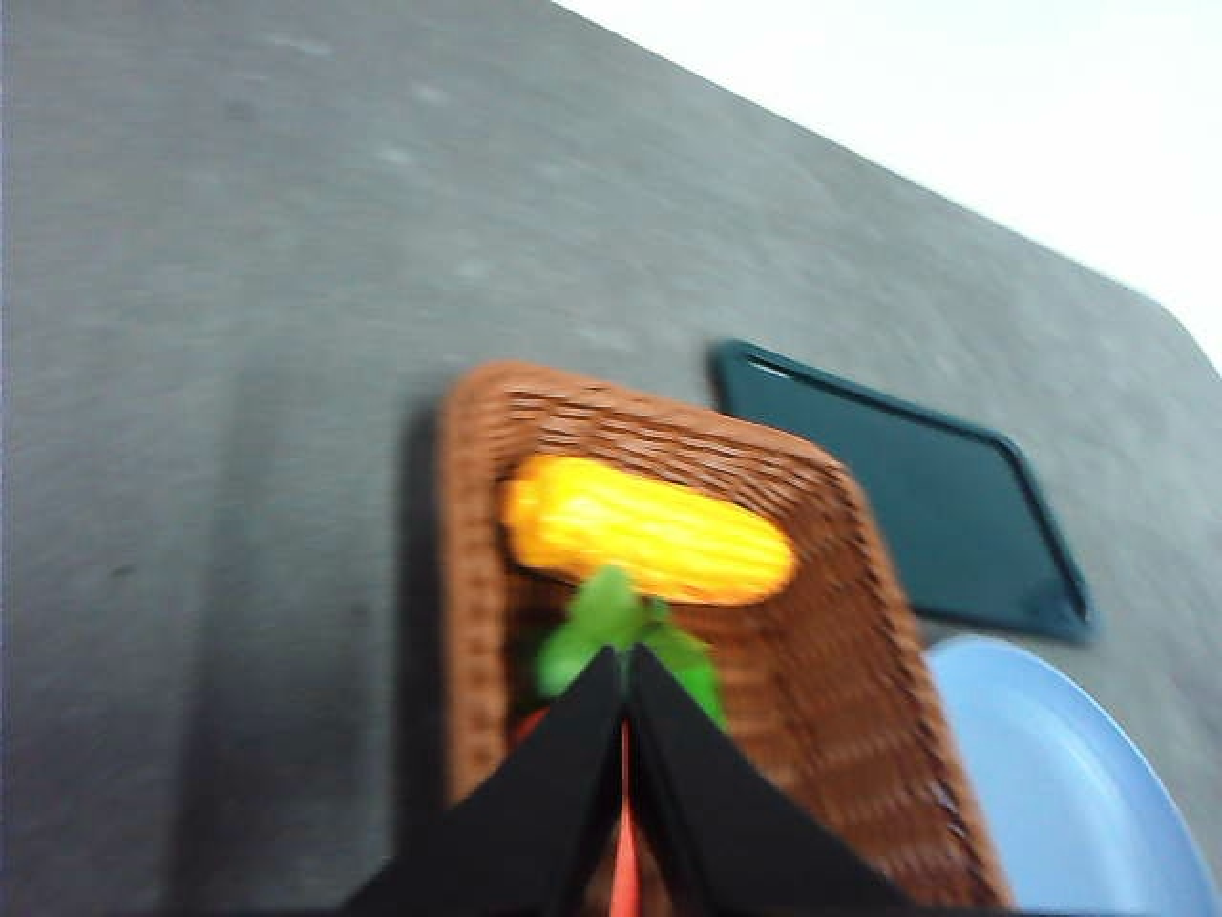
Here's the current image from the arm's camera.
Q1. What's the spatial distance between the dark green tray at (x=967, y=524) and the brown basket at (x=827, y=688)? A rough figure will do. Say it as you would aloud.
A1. twenty-three centimetres

